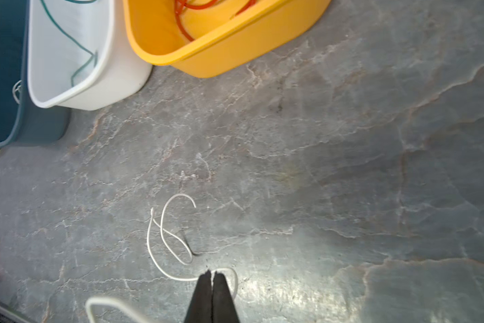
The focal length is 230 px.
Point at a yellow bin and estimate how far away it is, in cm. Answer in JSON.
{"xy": [232, 39], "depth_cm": 15.0}
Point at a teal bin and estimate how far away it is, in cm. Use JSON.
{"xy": [20, 116], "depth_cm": 28.4}
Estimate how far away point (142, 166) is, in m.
0.257
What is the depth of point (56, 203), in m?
0.348
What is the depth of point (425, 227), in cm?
13.4
